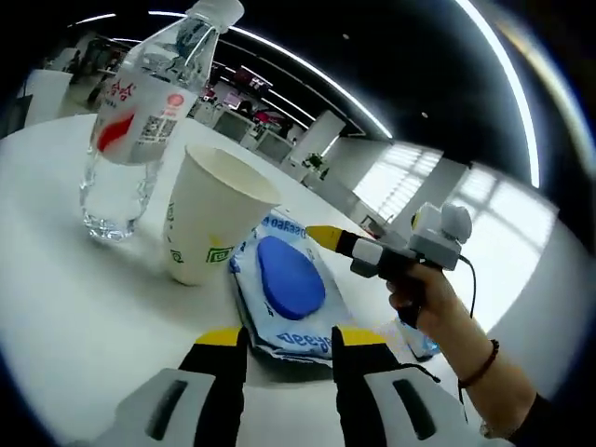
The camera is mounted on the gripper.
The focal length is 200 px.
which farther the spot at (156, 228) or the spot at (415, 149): the spot at (415, 149)
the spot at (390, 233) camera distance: 8 ft
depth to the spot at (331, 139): 18 ft
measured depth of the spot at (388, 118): 11 ft
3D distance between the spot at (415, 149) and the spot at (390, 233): 8 ft
